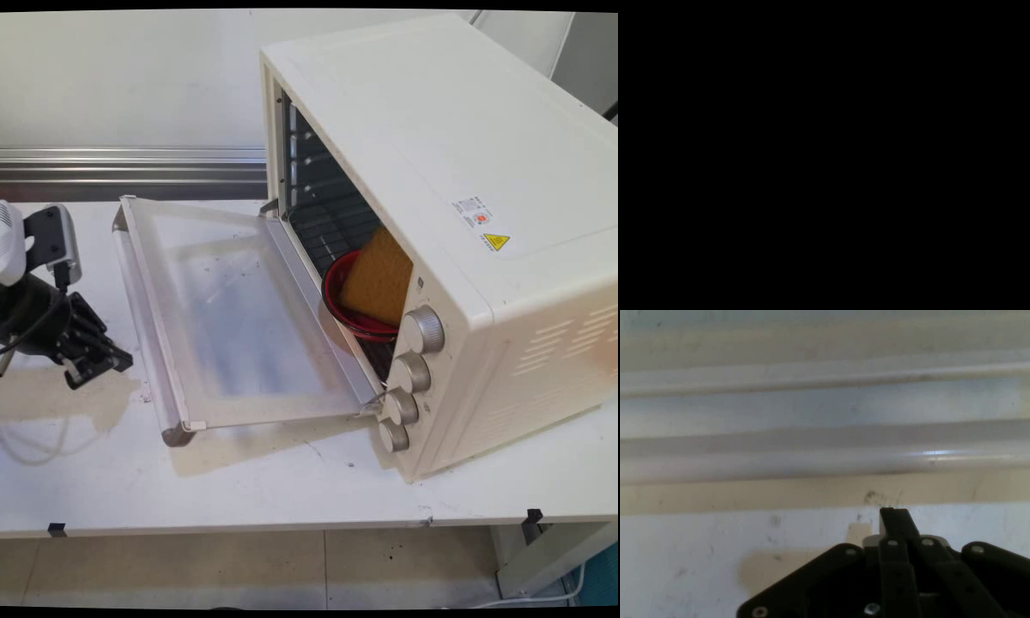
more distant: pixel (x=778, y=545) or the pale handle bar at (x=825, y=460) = Pixel (x=778, y=545).
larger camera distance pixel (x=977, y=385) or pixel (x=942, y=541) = Pixel (x=977, y=385).
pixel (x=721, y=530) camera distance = 28.7cm.
